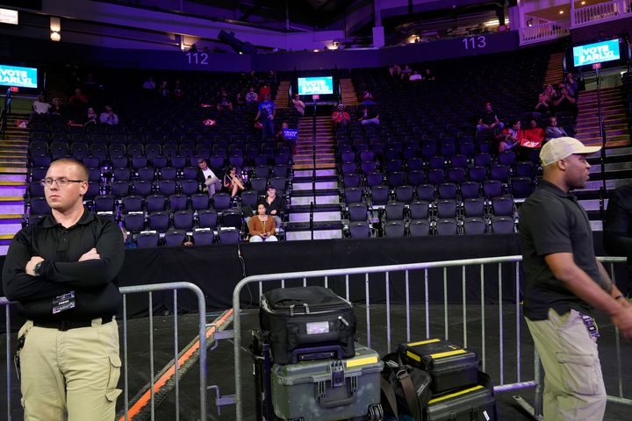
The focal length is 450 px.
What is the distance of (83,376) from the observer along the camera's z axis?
2.41 meters

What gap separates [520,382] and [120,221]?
8970mm

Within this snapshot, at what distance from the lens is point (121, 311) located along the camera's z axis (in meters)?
7.39

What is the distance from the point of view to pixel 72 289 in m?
2.42

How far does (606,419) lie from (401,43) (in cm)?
2923

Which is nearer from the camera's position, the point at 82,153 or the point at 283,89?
the point at 82,153

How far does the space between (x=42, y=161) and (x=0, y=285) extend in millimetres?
6477

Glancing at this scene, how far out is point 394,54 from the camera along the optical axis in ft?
77.8

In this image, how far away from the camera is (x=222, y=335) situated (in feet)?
10.5

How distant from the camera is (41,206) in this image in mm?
9836

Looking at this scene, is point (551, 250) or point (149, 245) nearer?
point (551, 250)

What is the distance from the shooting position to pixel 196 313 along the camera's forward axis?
305 inches

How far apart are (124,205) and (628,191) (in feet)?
32.1

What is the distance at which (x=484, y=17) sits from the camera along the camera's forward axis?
92.8ft

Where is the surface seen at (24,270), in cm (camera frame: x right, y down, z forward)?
(-156, 32, 241)

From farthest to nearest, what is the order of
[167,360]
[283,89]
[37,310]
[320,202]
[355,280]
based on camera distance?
[283,89] → [320,202] → [355,280] → [167,360] → [37,310]

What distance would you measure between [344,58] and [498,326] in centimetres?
2009

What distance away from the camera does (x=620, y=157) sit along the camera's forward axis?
1202 centimetres

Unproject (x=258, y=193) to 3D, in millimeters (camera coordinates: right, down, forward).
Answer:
(-1475, -439, 11578)

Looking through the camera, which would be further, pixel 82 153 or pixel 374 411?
pixel 82 153

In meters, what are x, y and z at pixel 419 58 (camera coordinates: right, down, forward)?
(5.34, -7.89, 23.38)

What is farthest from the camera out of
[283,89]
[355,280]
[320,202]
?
[283,89]

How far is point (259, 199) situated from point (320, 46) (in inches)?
753
